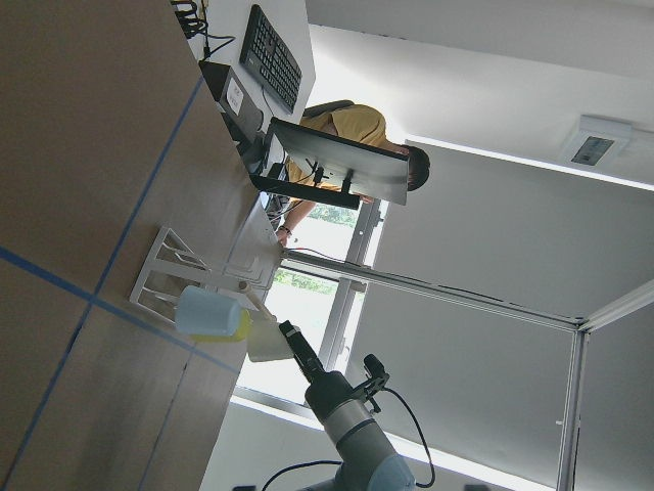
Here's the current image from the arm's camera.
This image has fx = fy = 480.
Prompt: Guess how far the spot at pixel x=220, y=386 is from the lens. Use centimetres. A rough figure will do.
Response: It's roughly 125 cm from the lens.

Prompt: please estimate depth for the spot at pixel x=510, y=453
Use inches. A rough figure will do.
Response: I'd say 92 in.

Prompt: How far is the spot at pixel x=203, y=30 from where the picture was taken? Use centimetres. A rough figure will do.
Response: Estimated at 81 cm.

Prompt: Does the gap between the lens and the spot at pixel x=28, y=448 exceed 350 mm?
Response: Yes

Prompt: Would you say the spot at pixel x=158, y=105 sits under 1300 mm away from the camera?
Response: Yes

